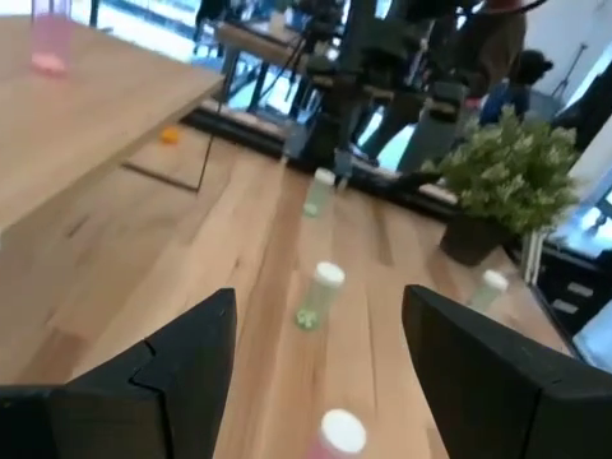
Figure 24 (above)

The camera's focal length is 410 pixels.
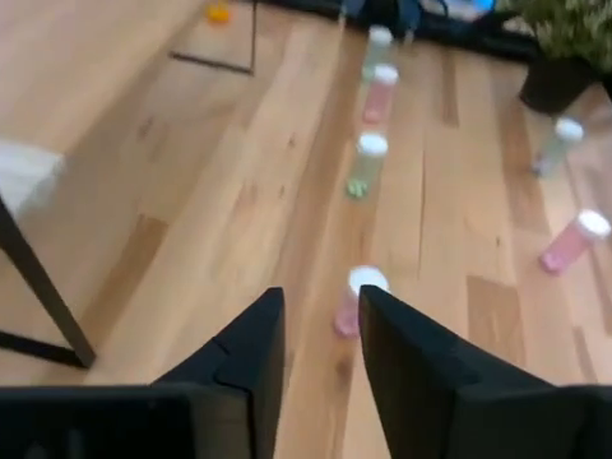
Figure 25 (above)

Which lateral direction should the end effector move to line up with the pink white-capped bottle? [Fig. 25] right
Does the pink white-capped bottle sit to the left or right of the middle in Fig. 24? left
